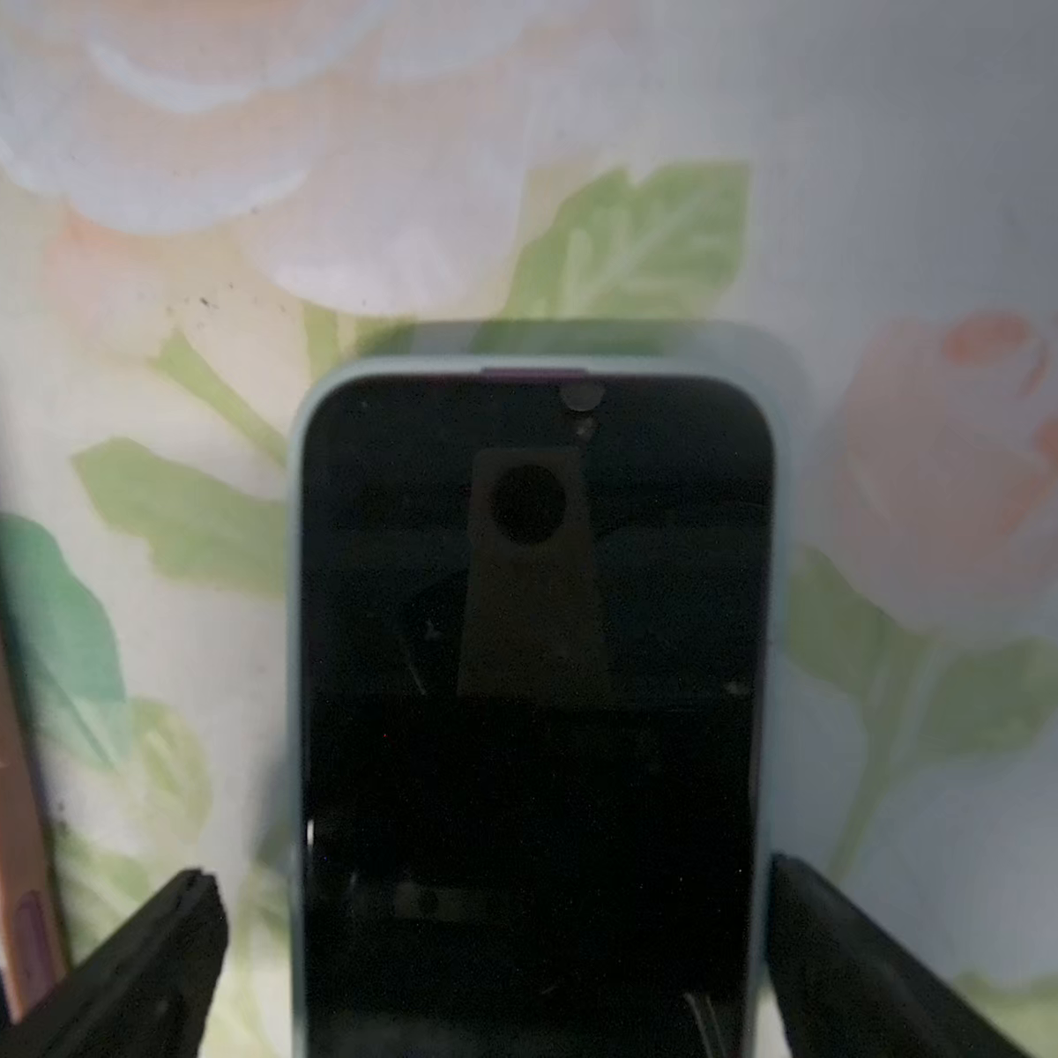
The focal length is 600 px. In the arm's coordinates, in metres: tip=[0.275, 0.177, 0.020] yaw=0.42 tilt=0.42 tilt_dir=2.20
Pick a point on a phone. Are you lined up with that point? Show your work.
Phone: at (533, 531)
Spot straight below the gripper: (478, 882)
Error right in the picture: about 0.008 m
Error up in the picture: about 0.053 m
Picture right, in the arm's axes = (cos(yaw), sin(yaw)) = (cos(0.42), sin(0.42)) = (0.913, 0.408)
Picture up, in the arm's axes = (-sin(yaw), cos(yaw)) = (-0.408, 0.913)
Move = error right * picture right + error up * picture up = 0.008 * (0.913, 0.408) + 0.053 * (-0.408, 0.913) = (-0.014, 0.052) m
Goal = tip + move = (0.275, 0.177) + (-0.014, 0.052) = (0.261, 0.229) m
Distance to move = sqrt((-0.014)^2 + 0.052^2) = 0.054 m
Lined up (within 0.02 m)? 0.054 >= 0.02, so no
